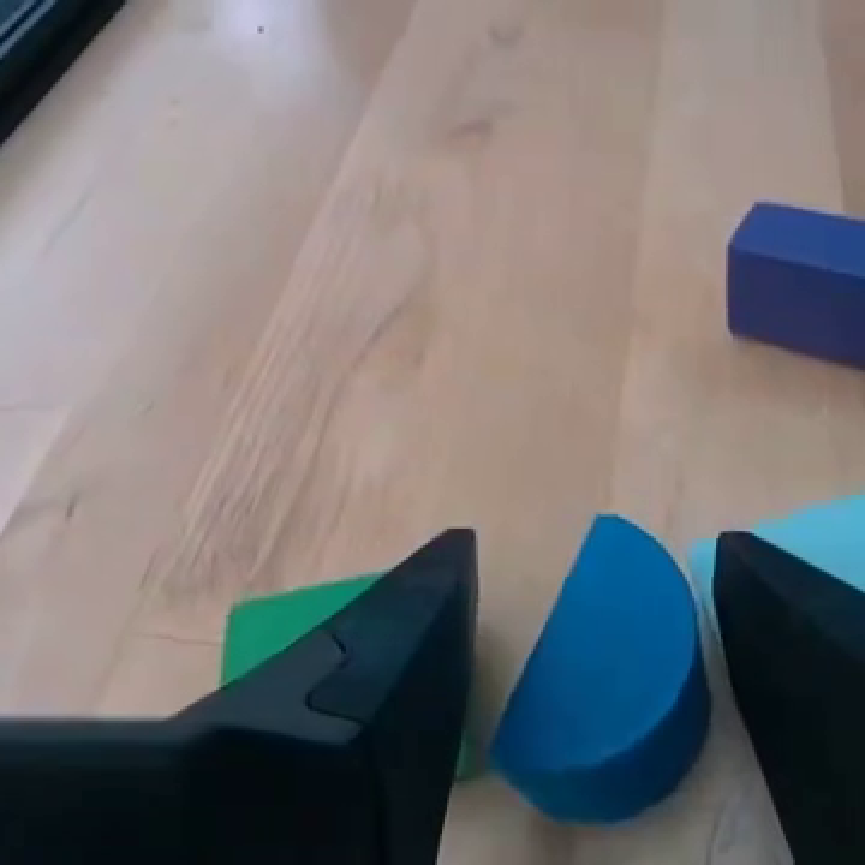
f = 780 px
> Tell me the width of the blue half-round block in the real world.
roughly 27 mm
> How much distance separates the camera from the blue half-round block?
roughly 100 mm
